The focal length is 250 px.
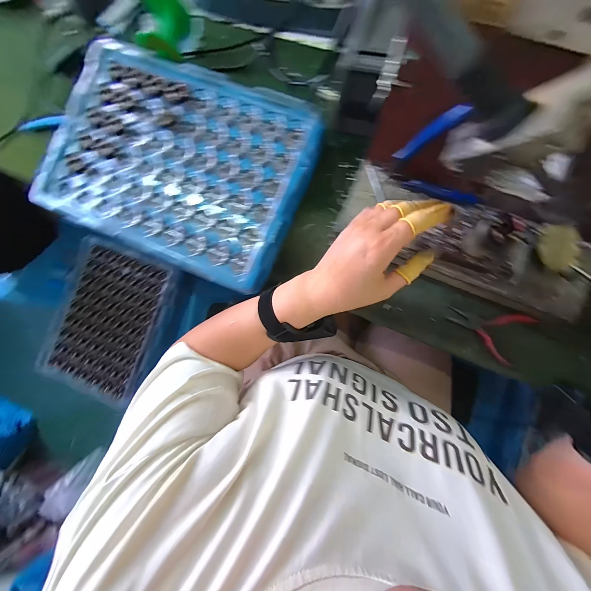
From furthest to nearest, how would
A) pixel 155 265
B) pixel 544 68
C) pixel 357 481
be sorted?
pixel 155 265 > pixel 357 481 > pixel 544 68

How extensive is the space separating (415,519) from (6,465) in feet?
6.211

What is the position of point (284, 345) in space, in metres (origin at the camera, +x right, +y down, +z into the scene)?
(-0.023, 0.104, 0.522)

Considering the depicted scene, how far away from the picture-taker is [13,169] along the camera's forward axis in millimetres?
488

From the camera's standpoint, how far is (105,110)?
394mm

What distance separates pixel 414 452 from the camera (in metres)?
0.248

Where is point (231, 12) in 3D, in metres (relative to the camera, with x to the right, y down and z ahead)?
(-0.114, -0.504, 0.447)

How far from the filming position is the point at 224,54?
0.404 meters

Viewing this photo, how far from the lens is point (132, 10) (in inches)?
17.45

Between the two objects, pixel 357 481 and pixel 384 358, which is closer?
pixel 357 481

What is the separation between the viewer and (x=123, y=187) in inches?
15.07

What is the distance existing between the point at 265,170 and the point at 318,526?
0.391 meters

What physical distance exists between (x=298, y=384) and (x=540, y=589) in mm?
229

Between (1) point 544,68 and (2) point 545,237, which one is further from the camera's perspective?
(2) point 545,237

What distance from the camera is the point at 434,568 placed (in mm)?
173

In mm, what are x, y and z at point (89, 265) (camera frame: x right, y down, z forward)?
(-536, -78, 653)

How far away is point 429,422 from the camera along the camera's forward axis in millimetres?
279

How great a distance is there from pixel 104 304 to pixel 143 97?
0.491 meters

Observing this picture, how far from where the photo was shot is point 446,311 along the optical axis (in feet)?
1.155

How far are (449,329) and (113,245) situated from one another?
758mm

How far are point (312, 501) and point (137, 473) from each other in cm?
12.5

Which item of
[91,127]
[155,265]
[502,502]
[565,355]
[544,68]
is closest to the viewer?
[544,68]

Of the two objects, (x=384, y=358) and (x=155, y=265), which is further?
(x=155, y=265)
